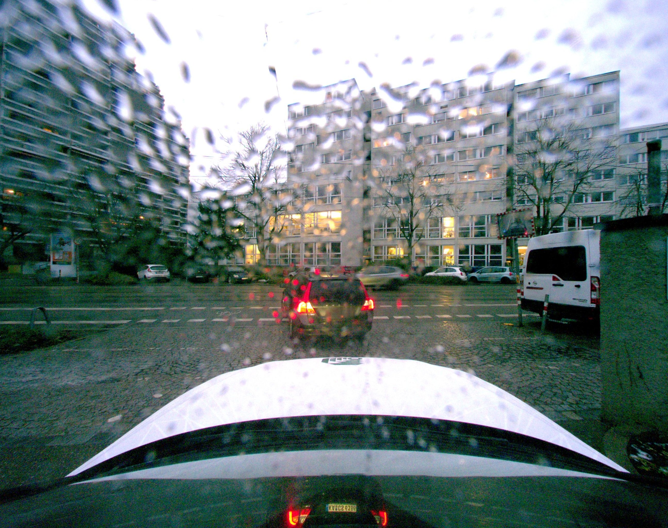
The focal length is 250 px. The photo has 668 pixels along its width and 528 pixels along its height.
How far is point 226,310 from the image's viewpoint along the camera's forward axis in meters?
8.75

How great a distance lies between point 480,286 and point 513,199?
23.3m

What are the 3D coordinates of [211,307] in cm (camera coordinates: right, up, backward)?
(-476, -166, -940)

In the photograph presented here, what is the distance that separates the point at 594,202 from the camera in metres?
31.8

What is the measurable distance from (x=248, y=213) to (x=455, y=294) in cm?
2965

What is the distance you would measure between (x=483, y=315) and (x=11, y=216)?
61.1 meters

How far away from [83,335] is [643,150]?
9941mm

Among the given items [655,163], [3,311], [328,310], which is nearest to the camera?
[655,163]

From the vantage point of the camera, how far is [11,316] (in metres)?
7.75

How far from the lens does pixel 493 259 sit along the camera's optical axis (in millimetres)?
31248

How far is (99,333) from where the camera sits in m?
6.04

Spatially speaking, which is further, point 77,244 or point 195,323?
point 77,244

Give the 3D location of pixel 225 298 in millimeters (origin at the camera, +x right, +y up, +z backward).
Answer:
(-5059, -1600, -11168)

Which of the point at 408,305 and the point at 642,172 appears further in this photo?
the point at 408,305

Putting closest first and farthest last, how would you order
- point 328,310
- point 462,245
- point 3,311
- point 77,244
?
point 328,310, point 3,311, point 77,244, point 462,245

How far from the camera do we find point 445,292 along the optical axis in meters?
14.1

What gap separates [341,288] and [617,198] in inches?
1730

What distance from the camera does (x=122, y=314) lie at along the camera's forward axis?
827cm

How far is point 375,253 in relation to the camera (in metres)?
36.8

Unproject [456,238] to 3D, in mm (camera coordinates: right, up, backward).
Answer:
(15474, 3137, -32740)

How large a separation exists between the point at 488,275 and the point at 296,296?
74.7ft

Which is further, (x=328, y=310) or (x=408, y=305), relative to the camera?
(x=408, y=305)

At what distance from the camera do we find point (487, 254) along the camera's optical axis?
31530mm
